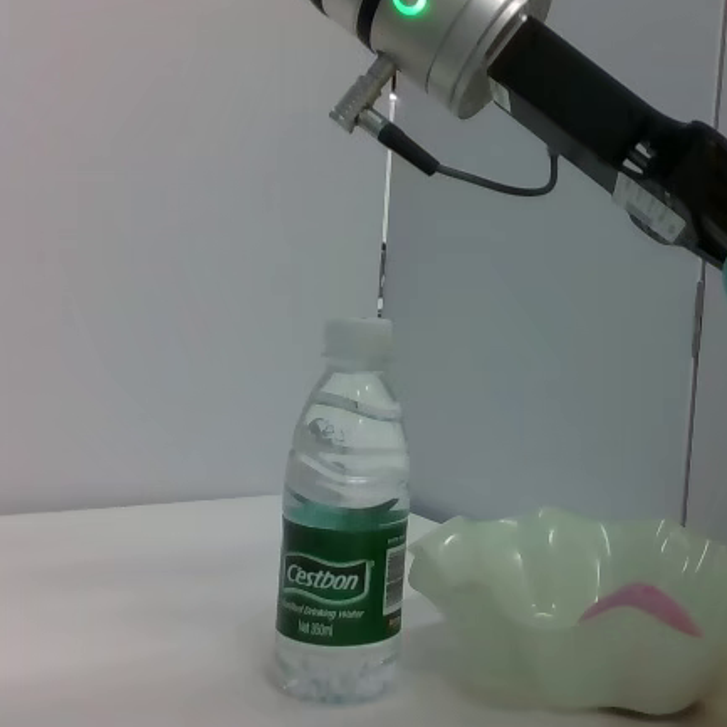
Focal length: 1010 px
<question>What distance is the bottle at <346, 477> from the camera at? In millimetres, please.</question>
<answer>466 millimetres</answer>
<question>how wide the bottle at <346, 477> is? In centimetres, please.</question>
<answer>5.8 centimetres</answer>
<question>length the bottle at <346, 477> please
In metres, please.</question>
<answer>0.177 metres</answer>
